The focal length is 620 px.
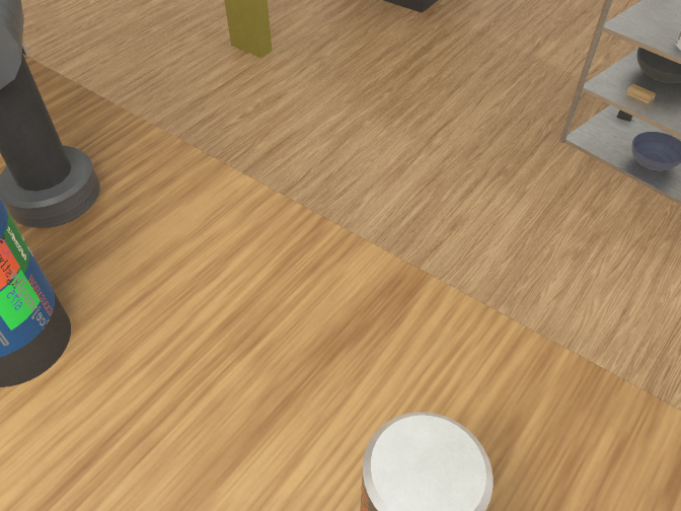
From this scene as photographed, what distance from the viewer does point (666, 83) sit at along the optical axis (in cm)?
161.8

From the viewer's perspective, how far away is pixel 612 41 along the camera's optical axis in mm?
2084

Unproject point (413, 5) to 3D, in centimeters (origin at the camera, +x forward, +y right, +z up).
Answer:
(222.4, 26.0, 88.8)

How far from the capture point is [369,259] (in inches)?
22.52

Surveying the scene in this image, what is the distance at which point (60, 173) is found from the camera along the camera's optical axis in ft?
1.929

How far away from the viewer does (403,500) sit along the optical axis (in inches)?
12.10

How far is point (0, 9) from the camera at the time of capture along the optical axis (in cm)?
46.8

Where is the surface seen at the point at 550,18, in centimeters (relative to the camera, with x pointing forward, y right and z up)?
(218.6, 72.5, 81.8)

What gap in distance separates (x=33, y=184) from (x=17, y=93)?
0.313ft

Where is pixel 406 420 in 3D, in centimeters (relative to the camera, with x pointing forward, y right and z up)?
(33.5, 3.5, -8.8)

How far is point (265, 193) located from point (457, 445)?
372 mm

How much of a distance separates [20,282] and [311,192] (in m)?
1.209

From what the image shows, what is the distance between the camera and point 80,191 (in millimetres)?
594

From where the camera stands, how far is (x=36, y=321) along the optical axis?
46.5 centimetres

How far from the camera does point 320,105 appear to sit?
1.870m
